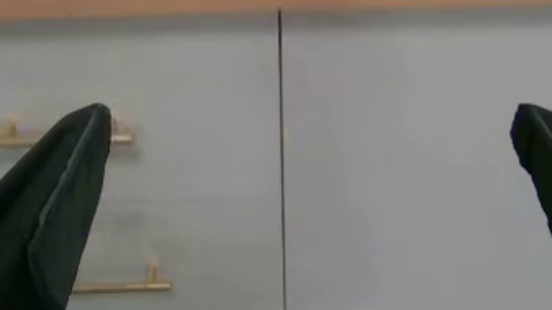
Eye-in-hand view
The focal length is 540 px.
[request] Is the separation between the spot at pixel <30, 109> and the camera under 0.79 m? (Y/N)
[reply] Y
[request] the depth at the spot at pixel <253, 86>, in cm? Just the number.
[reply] 42.2
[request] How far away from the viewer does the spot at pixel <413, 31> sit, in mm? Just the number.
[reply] 383
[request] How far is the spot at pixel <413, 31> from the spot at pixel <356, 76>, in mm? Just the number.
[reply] 57
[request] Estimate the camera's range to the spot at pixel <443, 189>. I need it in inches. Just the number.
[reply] 20.7
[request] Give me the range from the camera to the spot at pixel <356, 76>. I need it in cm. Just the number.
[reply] 41.5
